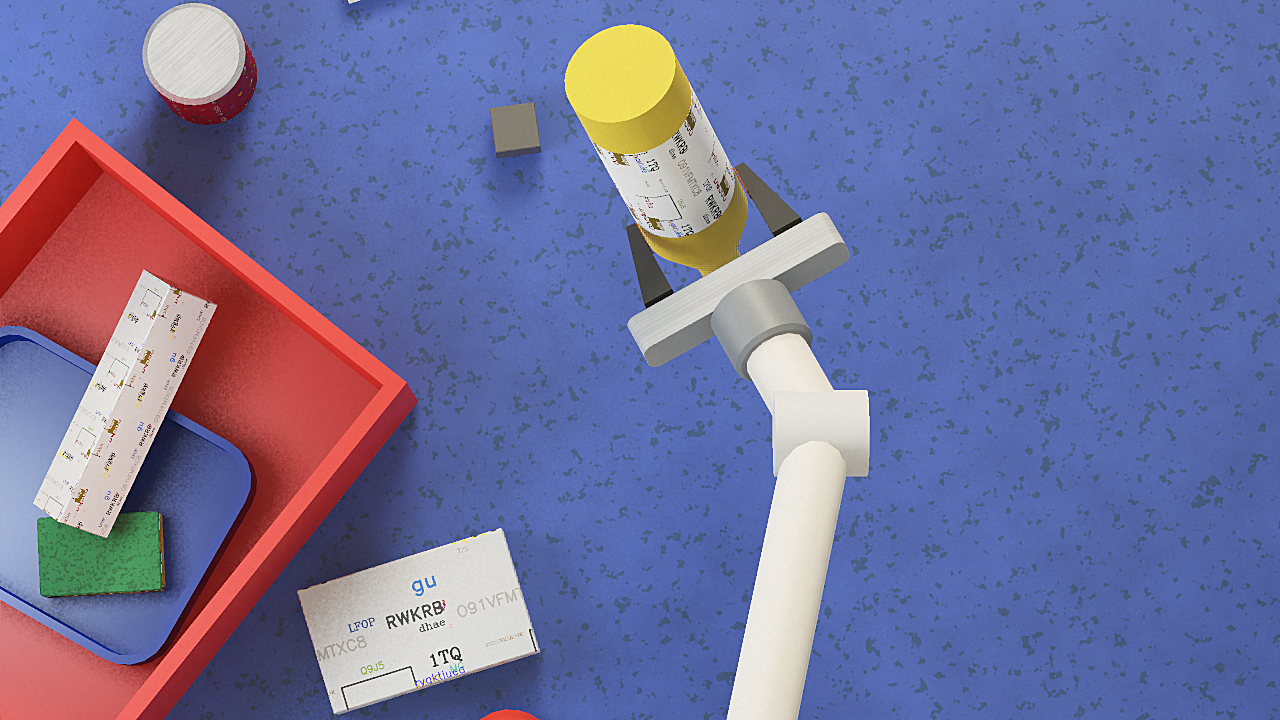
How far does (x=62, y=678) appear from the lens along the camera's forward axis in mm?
3238

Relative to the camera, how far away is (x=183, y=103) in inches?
124.87

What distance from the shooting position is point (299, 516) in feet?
10.118

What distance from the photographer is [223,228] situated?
3.271 metres

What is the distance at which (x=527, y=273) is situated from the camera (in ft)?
10.723

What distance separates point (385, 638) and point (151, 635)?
182 mm

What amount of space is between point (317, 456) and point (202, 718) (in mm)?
209

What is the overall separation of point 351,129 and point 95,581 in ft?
1.259

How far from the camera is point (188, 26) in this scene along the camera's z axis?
3173 mm

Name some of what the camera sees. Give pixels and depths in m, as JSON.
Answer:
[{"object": "can", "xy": [200, 63], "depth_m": 3.170}]

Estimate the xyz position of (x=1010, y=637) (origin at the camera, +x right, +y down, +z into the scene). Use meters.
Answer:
(0.272, 0.204, 3.245)

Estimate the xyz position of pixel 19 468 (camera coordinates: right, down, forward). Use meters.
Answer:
(-0.456, 0.080, 3.249)

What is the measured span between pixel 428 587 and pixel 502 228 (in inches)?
10.97

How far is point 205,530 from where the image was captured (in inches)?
127.76

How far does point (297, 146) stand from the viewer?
10.749ft
